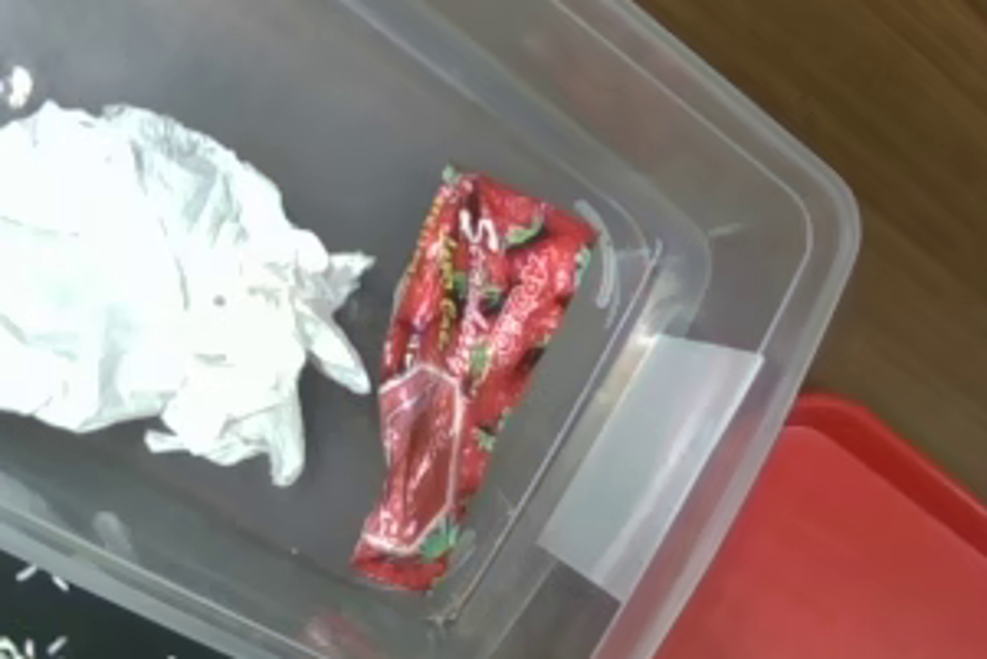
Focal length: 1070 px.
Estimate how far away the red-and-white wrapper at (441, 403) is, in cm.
35.5
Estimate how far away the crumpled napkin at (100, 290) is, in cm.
31.3
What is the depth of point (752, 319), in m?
0.322
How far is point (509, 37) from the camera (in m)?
0.321
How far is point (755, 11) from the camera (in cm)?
40.1
